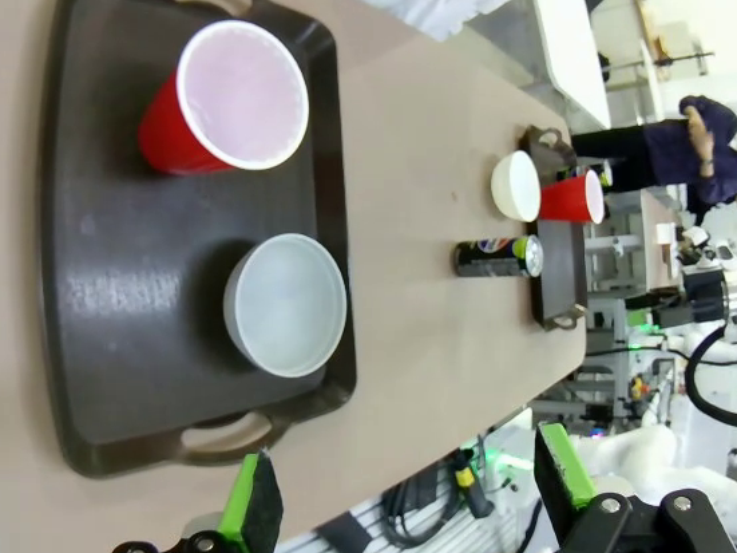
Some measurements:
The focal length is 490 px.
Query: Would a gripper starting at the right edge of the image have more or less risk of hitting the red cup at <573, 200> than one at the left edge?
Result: More
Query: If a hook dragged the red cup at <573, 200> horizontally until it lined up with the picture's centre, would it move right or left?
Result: Left
